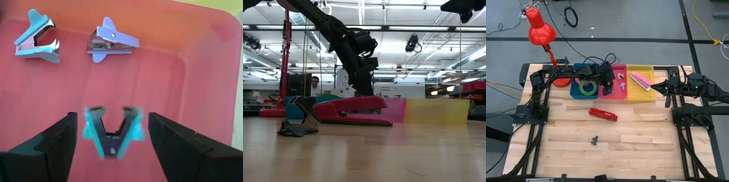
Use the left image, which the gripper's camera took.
Compared with the fingertips, the pink bin seen at x=209, y=75 sits off to the side by 9.0 centimetres right.
Relative to the camera, the pink bin seen at x=209, y=75 sits at a depth of 14.8 centimetres.
